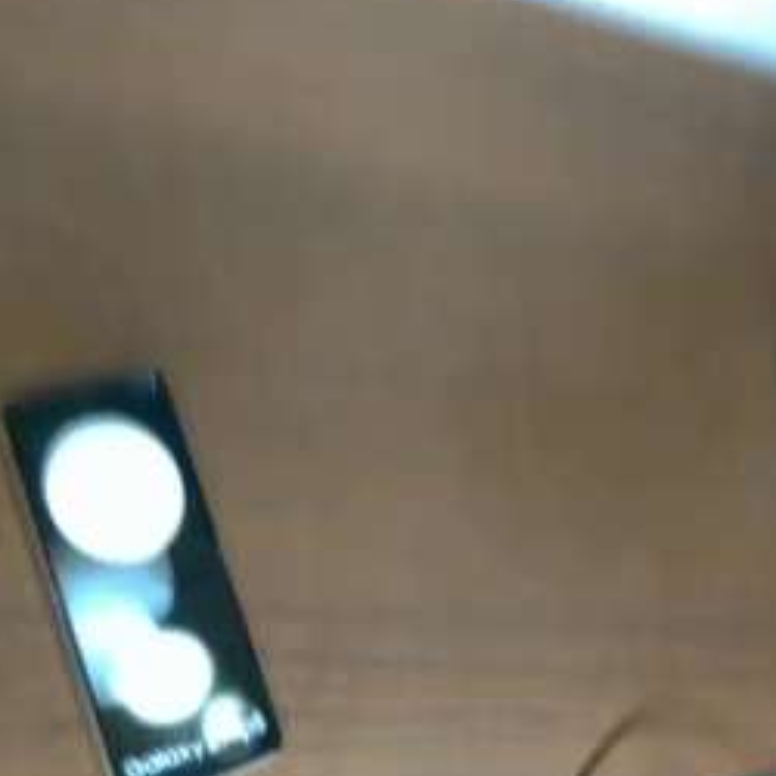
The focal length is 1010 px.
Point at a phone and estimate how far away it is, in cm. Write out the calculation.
Position in the image: (156, 625)
Opposite edges: (59, 610), (222, 557)
Apparent size = √((222 - 59)² + (610 - 557)²) = 171 px
Physical size ≈ 6.8 cm
Distance from the camera = focal length · physical size / apparent size = 1010 · 6.8 / 171 = 40.2 cm
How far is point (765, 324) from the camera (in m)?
0.597
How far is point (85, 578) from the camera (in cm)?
37.9
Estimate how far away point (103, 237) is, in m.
0.427
